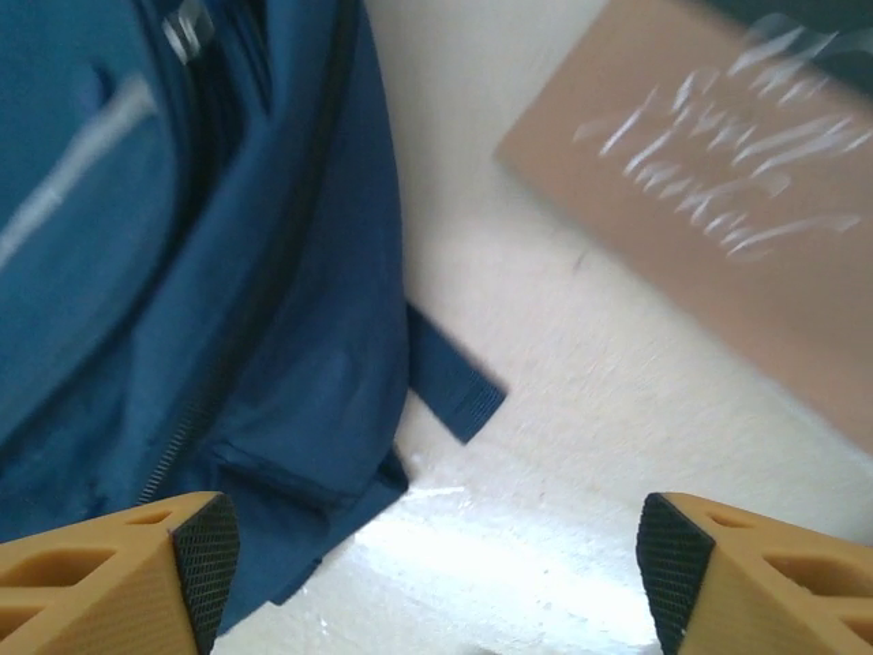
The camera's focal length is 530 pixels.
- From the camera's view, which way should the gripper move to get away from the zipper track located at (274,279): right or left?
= right
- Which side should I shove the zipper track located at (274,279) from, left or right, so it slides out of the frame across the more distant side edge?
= left
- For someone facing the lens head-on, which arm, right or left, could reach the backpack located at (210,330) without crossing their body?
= right
